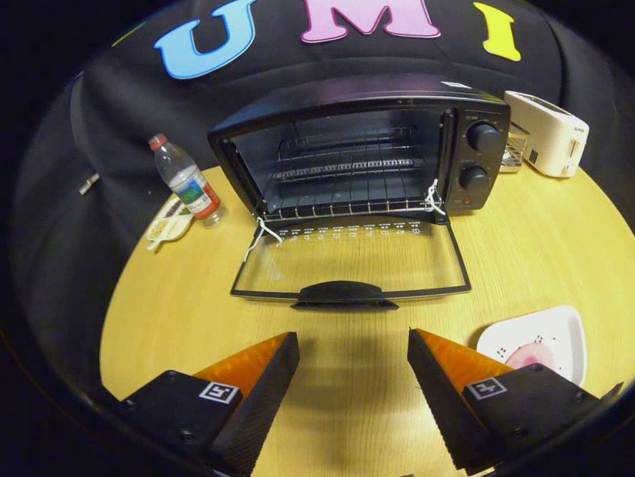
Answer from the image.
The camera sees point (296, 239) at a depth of 358 mm.
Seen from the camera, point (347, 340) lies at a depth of 231 mm.
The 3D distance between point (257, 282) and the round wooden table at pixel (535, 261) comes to 399 mm.
